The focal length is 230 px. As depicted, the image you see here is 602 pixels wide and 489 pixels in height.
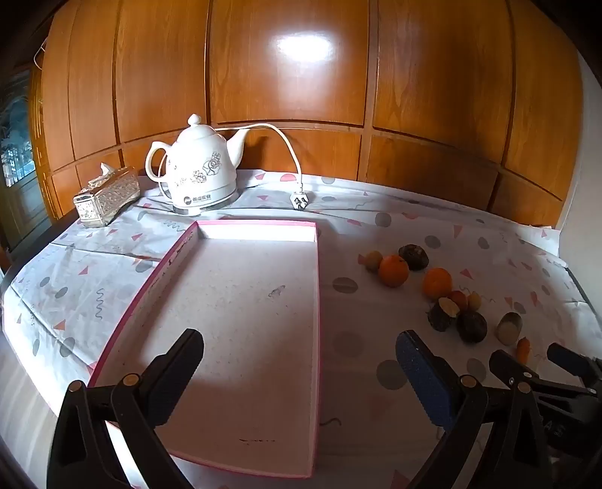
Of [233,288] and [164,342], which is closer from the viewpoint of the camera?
[164,342]

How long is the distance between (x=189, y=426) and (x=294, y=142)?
544mm

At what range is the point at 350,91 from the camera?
0.391 meters

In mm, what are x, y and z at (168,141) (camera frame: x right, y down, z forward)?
(-374, -344, 519)

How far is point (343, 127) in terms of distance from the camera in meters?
0.450

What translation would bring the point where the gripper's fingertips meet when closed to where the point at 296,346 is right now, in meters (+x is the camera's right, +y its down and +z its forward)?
(-0.002, 0.041, 0.068)

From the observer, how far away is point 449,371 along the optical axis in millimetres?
66

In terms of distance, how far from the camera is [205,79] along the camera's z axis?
404 mm

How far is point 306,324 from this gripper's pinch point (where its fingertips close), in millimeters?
92

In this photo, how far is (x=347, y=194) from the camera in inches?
19.45

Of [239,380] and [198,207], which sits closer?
[239,380]

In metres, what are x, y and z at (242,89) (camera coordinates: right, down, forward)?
(-0.133, -0.403, 0.416)

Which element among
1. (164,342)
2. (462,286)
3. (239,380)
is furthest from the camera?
(462,286)

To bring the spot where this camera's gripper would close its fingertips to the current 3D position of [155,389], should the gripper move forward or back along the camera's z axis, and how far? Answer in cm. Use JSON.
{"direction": "back", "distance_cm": 7.2}

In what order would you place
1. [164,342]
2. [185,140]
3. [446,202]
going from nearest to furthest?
[164,342], [185,140], [446,202]

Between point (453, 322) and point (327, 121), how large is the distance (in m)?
0.463

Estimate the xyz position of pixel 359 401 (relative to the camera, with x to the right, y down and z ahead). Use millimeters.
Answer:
(48, 112, 158)

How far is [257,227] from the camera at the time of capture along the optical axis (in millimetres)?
331

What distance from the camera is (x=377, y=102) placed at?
39.6 centimetres

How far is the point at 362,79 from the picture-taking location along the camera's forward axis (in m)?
0.369

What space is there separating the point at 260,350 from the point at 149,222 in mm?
369

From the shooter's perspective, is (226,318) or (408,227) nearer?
(226,318)

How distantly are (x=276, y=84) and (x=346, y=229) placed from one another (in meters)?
0.368

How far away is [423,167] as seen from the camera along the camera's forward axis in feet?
1.513

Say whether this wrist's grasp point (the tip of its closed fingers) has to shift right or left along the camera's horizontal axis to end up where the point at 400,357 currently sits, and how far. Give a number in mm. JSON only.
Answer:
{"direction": "right", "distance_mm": 49}

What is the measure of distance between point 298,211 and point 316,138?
217 millimetres

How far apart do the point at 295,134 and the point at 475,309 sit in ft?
1.604
